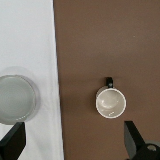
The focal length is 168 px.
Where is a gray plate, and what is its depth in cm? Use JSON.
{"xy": [10, 99], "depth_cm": 61.2}
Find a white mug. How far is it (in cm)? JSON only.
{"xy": [111, 103], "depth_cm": 60.1}
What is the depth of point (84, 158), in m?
0.62
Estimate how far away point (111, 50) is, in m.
0.60
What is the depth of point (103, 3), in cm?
59.4
